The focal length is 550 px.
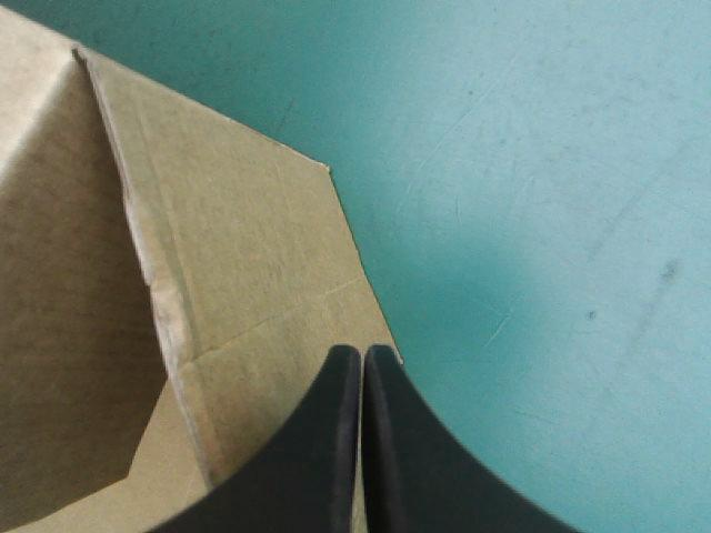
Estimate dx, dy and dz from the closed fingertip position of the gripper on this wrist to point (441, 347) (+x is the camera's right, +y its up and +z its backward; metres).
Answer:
(0.040, -0.019, -0.140)

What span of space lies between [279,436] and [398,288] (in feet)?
0.61

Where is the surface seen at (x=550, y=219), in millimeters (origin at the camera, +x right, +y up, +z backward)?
(90, 10, -252)

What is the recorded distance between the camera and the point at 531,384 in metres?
0.25

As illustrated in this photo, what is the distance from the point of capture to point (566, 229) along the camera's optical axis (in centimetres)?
25.0

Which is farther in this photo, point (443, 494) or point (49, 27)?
point (49, 27)

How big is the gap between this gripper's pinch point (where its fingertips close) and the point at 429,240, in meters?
0.15

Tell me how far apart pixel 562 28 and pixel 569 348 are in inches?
5.71

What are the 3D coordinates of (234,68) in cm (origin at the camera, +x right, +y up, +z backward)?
(-6.1, 8.9, -28.4)

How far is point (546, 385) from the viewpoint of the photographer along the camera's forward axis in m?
0.25

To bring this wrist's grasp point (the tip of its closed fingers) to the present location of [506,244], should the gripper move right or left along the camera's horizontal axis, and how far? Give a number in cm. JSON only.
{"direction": "right", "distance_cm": 6.9}

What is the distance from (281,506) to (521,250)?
21.1 centimetres

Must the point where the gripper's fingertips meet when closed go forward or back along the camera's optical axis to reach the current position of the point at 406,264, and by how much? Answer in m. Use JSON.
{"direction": "forward", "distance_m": 0.143}

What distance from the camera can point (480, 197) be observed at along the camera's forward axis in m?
0.26

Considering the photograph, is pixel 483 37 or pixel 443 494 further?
pixel 483 37

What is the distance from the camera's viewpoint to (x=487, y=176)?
25.7 cm

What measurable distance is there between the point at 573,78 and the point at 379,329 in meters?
0.14

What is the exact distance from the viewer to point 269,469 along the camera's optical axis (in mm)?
73

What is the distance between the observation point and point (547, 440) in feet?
0.83

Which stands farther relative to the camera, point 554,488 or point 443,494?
point 554,488

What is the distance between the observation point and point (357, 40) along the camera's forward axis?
270 millimetres

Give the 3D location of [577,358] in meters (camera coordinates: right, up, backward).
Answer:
(0.101, -0.053, -0.250)

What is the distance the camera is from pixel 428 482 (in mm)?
71

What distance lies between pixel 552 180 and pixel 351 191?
0.09m

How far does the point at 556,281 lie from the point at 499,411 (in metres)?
0.07
